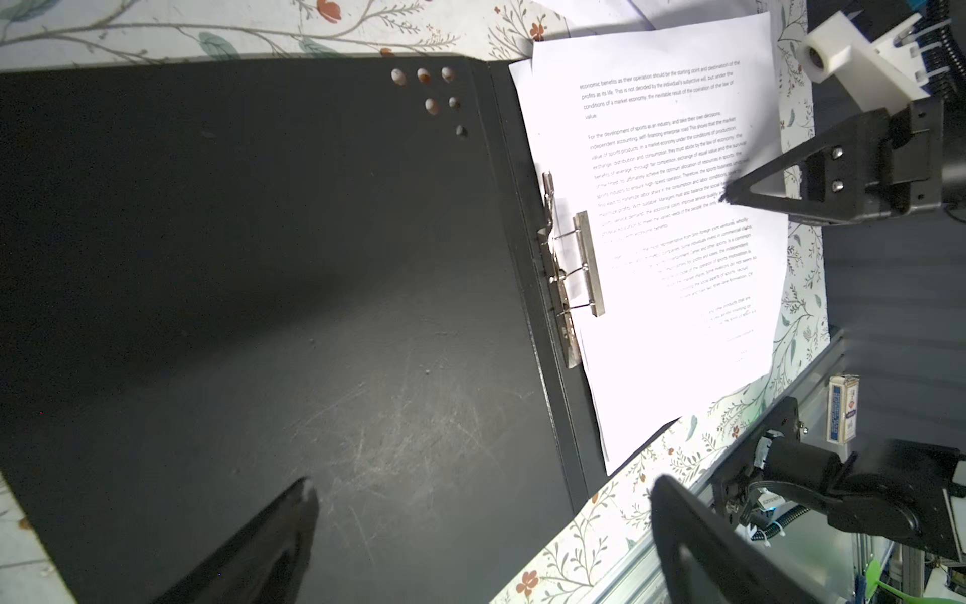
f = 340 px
**Question:** If the gripper's lateral error is its position minus the metal spine clip's, with leftward positive in the camera view, is that error negative or positive?
**Answer:** positive

**Question:** From the camera's view, to which side is the gripper displaced from the metal spine clip, right or left?
**Answer:** left

